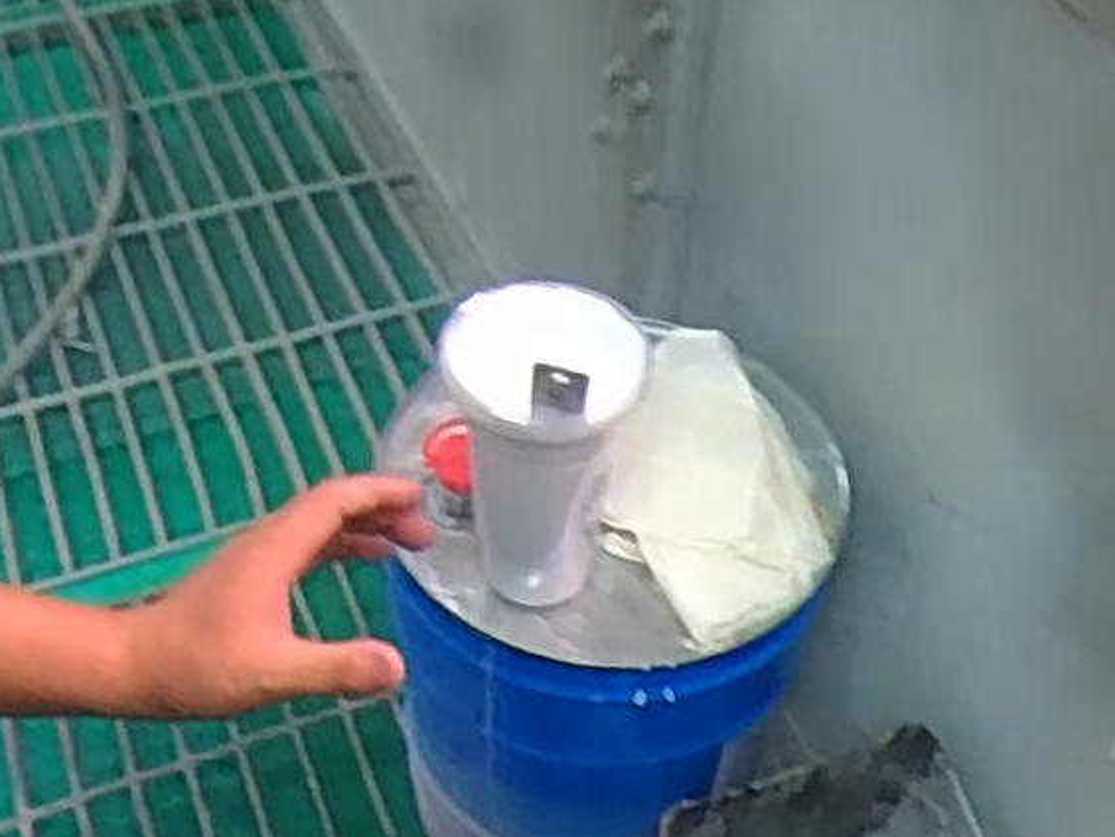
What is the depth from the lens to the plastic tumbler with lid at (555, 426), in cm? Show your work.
Opposite edges: (586, 289), (494, 591)
True size across the line of sight ≈ 15.1 cm
Size in pixels = √((586 - 494)² + (591 - 289)²) = 316 px
Focal length ≈ 1310 px
Depth = focal length · true size / size in pixels = 1310 · 15.1 / 316 = 62.6 cm
